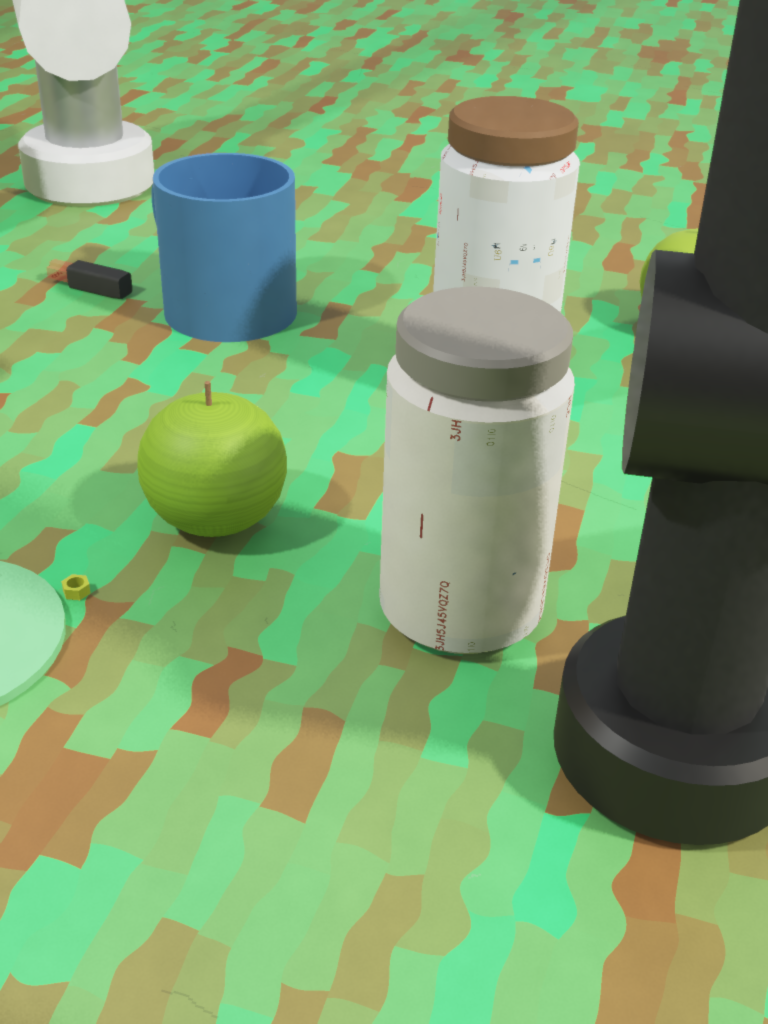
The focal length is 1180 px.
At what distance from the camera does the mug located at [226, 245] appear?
About 24.1 inches.

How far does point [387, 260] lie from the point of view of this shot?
Roughly 29.2 inches from the viewpoint.

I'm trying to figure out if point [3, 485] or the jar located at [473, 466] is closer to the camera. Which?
The jar located at [473, 466] is closer to the camera.

